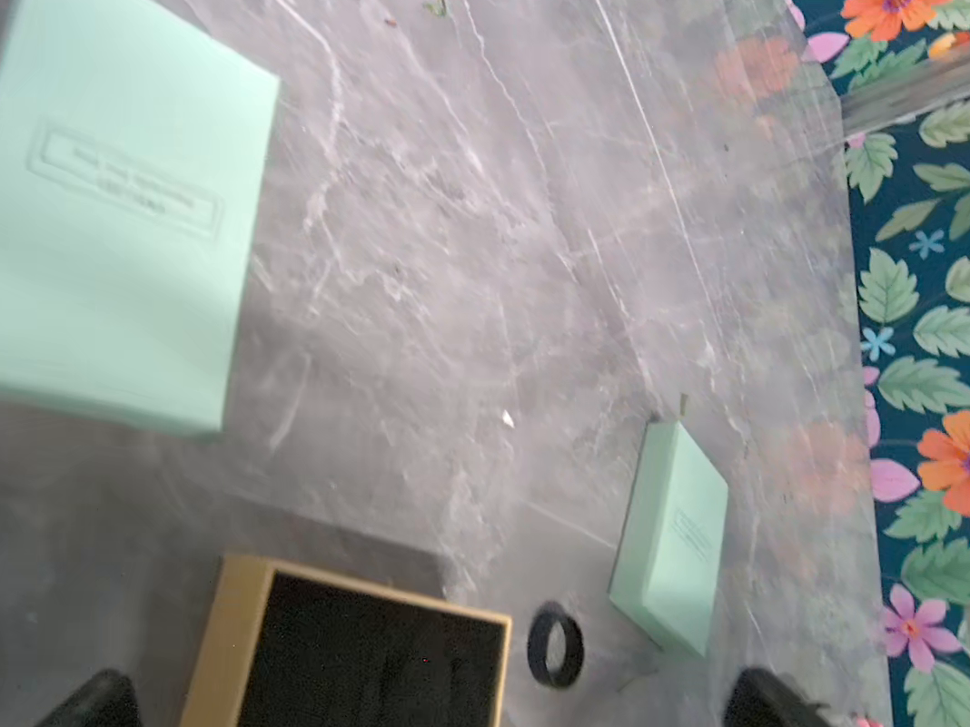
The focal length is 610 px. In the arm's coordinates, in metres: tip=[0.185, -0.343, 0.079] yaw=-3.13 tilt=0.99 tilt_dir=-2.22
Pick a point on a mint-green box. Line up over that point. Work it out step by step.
Mint-green box: pixel (88, 262)
Where the gripper would land: (277, 651)
Offset right in the image ≈ -0.048 m
Offset up in the image ≈ 0.067 m
Image right, in the arm's axes = (cos(yaw), sin(yaw)) = (cos(-3.13), sin(-3.13)) = (-1.000, -0.012)
Image up, in the arm's axes = (-sin(yaw), cos(yaw)) = (0.012, -1.000)
Move = offset right × image right + offset up × image up = -0.048 × (-1.000, -0.012) + 0.067 × (0.012, -1.000) = (0.049, -0.066) m
Goal = tip + move = (0.185, -0.343) + (0.049, -0.066) = (0.234, -0.409) m
Length of the move = √(0.049² + (-0.066)²) = 0.082 m
Lined up to begin with (within 0.02 m)? 0.082 ≥ 0.02, so no
